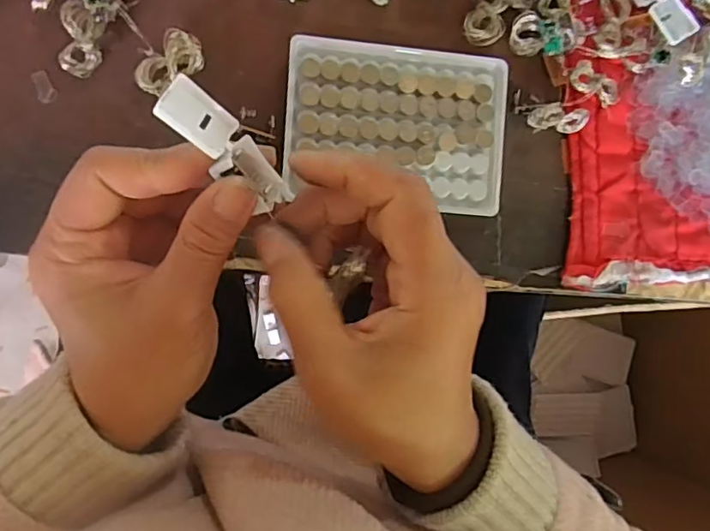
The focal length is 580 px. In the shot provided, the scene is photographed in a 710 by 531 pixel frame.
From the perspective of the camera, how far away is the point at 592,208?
361 millimetres

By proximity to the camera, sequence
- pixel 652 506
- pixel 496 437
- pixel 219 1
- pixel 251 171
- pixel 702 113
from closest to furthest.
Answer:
pixel 251 171
pixel 496 437
pixel 219 1
pixel 702 113
pixel 652 506

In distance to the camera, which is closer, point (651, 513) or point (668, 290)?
point (668, 290)

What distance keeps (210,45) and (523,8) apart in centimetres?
18.8

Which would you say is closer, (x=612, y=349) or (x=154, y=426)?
(x=154, y=426)

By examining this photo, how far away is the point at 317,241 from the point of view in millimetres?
234

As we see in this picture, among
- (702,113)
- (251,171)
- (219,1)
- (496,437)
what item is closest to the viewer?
(251,171)

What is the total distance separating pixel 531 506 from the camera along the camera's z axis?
0.833ft

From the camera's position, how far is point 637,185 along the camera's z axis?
1.203 ft

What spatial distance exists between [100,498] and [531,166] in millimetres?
295

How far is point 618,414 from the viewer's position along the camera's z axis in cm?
104.5

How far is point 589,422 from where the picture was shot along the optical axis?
1.012 m

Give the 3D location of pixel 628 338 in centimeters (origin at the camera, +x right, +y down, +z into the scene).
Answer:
(49.9, 13.4, 105.2)

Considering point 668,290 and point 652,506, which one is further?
point 652,506

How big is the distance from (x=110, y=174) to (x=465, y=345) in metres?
0.141

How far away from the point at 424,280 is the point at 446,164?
0.548ft

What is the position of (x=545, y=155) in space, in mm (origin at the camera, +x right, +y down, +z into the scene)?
(121, -70, 365)

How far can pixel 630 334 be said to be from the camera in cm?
105.5

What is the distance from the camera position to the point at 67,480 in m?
0.233

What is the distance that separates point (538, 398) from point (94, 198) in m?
0.950

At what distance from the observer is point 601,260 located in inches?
14.27

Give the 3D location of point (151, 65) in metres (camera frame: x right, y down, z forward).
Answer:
(-0.112, -0.110, 0.317)

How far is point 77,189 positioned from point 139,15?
0.161 metres
